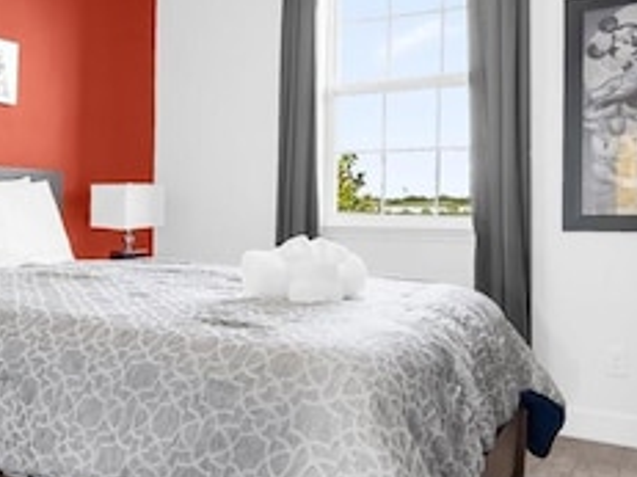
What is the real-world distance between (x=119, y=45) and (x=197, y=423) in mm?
3579

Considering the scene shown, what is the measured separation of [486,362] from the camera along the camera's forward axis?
2.29 m

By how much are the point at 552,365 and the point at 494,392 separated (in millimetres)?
1807

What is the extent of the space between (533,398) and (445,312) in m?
0.64

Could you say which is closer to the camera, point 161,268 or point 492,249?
point 161,268

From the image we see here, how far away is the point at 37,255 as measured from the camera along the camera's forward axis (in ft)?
10.6

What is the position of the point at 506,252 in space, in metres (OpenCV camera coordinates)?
(0.82, 0.06, 3.90)

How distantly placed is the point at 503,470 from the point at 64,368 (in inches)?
52.5

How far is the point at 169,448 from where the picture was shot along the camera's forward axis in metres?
1.57

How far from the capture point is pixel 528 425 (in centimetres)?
274

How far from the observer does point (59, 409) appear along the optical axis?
1.69 metres

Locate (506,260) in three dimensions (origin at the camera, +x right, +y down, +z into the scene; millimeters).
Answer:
(820, 99, 3905)

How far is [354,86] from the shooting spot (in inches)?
174

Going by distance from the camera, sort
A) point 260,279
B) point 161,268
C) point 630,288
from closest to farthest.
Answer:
point 260,279 < point 161,268 < point 630,288

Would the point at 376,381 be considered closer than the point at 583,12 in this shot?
Yes

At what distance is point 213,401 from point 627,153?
284 centimetres

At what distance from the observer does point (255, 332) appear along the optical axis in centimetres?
177

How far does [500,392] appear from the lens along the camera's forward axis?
2.34 m

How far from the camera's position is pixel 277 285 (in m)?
2.35

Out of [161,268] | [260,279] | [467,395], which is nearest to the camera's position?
[467,395]

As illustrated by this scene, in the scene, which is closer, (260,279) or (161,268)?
(260,279)

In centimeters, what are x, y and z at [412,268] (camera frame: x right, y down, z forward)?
(44, 16, 421)

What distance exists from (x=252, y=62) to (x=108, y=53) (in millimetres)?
899
